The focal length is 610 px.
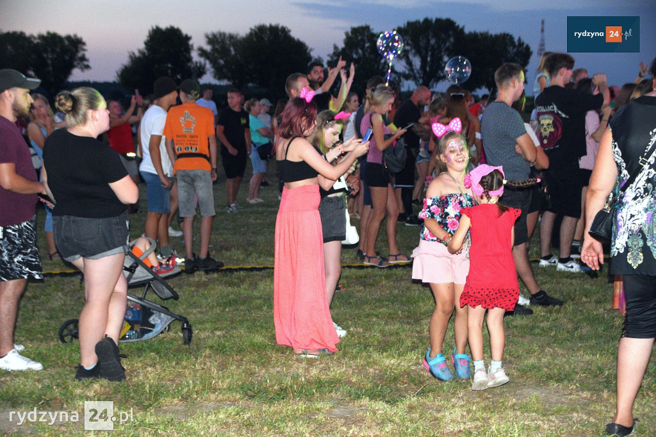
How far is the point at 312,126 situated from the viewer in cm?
473

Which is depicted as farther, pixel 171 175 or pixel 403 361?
pixel 171 175

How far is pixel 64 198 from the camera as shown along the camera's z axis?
157 inches

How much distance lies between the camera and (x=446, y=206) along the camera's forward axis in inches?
168

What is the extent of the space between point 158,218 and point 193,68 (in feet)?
218

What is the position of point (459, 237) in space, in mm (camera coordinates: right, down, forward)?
(862, 124, 3980)

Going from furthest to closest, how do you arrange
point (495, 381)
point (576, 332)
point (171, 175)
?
1. point (171, 175)
2. point (576, 332)
3. point (495, 381)

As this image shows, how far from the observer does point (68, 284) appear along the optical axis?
279 inches

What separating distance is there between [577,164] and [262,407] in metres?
5.06

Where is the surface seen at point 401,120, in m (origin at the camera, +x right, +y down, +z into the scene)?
(1.15, -1.53, 9.50)

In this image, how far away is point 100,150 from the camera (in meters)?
3.88

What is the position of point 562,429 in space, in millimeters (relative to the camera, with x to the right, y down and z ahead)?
(1365, 1230, 3545)

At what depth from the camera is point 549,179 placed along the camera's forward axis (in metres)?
7.23

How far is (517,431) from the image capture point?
3473 millimetres

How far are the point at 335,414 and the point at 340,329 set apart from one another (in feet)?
5.07

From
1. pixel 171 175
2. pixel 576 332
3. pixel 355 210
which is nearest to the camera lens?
pixel 576 332

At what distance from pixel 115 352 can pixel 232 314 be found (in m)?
1.82

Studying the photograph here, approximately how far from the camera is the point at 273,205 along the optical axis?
43.5ft

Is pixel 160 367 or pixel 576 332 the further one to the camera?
pixel 576 332

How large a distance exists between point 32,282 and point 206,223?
2144 millimetres

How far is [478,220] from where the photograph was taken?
3.96 m

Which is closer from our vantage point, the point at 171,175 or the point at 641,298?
the point at 641,298

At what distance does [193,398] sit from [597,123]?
6.57 m
